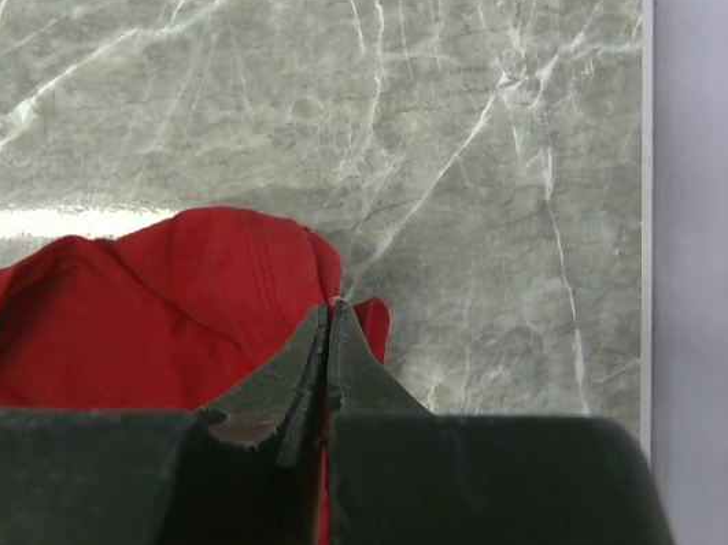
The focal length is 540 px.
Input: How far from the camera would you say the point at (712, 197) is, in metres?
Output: I'd estimate 0.307 m.
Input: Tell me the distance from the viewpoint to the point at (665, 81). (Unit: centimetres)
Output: About 33.1 cm from the camera.
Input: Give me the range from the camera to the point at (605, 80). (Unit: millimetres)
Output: Around 325 mm.
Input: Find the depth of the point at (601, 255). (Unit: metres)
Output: I'd estimate 0.326 m.
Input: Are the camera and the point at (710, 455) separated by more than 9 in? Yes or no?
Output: Yes
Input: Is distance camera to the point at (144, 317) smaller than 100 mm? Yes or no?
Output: No
